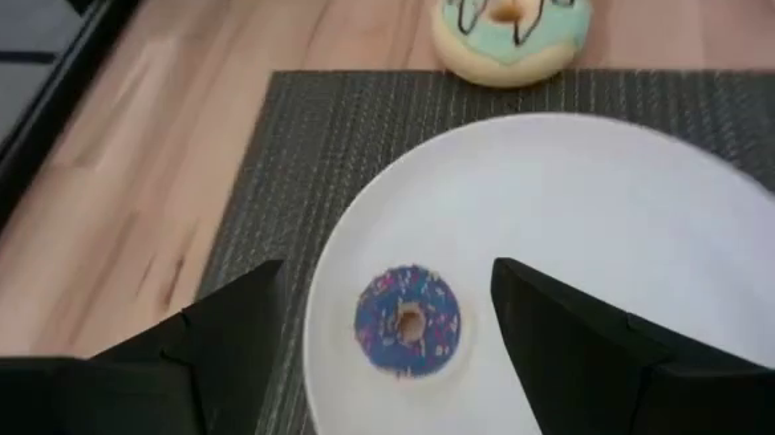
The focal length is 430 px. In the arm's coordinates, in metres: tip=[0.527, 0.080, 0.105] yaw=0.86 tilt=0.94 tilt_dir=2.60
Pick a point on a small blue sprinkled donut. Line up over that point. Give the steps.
Small blue sprinkled donut: pixel (406, 321)
Where the gripper would land: (422, 351)
Offset right in the picture ≈ -0.005 m
Offset up in the picture ≈ 0.012 m
Picture right, in the arm's axes = (cos(yaw), sin(yaw)) = (cos(0.86), sin(0.86)) = (0.652, 0.758)
Picture up, in the arm's axes = (-sin(yaw), cos(yaw)) = (-0.758, 0.652)
Move = offset right · picture right + offset up · picture up = -0.005 · (0.652, 0.758) + 0.012 · (-0.758, 0.652) = (-0.012, 0.004) m
Goal = tip + move = (0.527, 0.080) + (-0.012, 0.004) = (0.515, 0.084) m
Length of the move = √((-0.012)² + 0.004²) = 0.013 m
Already lined up (within 0.02 m)? 0.013 < 0.02, so yes
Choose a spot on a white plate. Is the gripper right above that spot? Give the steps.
White plate: pixel (669, 228)
Where the gripper would land: (422, 351)
Offset right in the picture ≈ 0.109 m
Offset up in the picture ≈ 0.046 m
Picture right, in the arm's axes = (cos(yaw), sin(yaw)) = (cos(0.86), sin(0.86)) = (0.652, 0.758)
Picture up, in the arm's axes = (-sin(yaw), cos(yaw)) = (-0.758, 0.652)
Move = offset right · picture right + offset up · picture up = 0.109 · (0.652, 0.758) + 0.046 · (-0.758, 0.652) = (0.036, 0.113) m
Goal = tip + move = (0.527, 0.080) + (0.036, 0.113) = (0.563, 0.193) m
Length of the move = √(0.036² + 0.113²) = 0.119 m
Lined up (within 0.02 m)? 0.119 ≥ 0.02, so no
